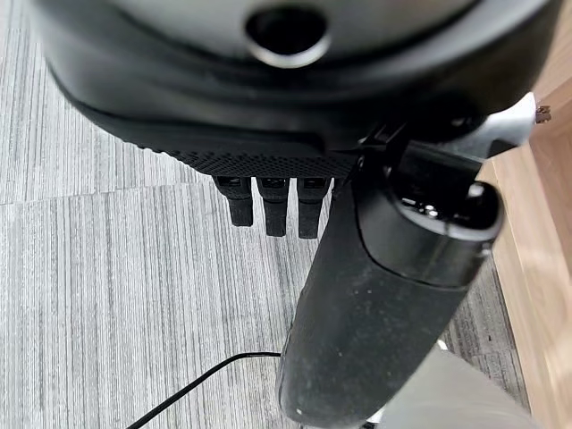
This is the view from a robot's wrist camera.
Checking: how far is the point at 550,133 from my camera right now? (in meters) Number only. 0.593
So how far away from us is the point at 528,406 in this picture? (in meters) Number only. 0.582
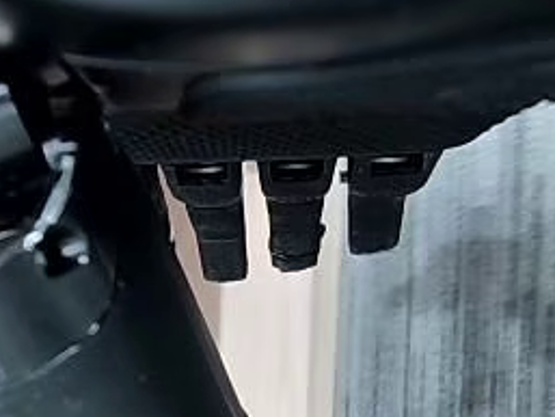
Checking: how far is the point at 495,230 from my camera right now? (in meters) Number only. 0.649
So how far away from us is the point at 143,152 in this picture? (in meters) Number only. 0.080
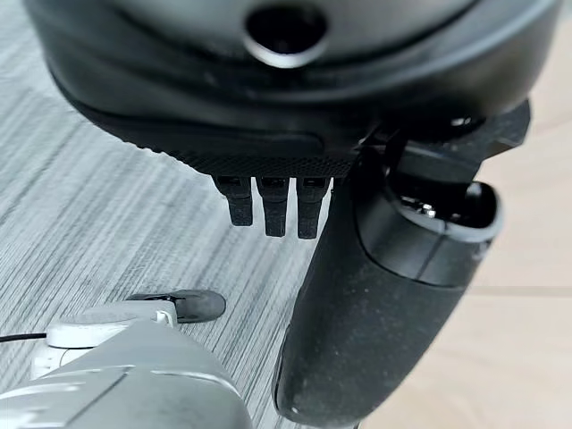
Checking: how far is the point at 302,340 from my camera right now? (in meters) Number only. 0.077
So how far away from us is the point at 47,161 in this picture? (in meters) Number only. 0.521
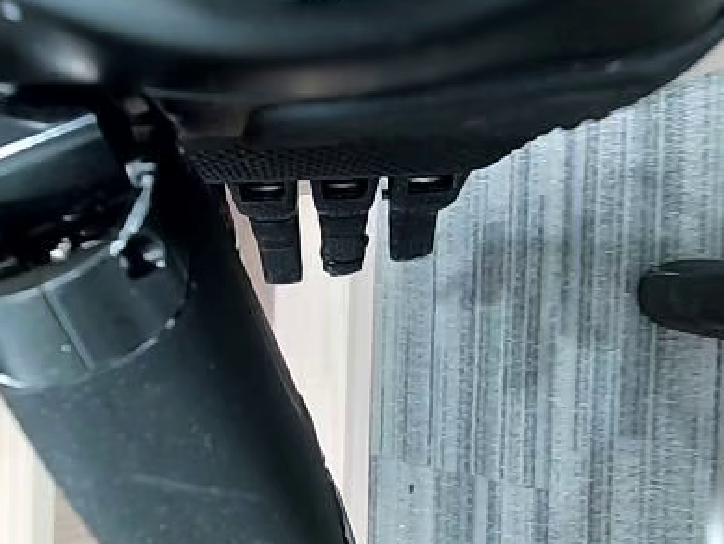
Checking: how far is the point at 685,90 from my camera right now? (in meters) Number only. 0.605
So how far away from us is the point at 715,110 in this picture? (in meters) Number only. 0.593
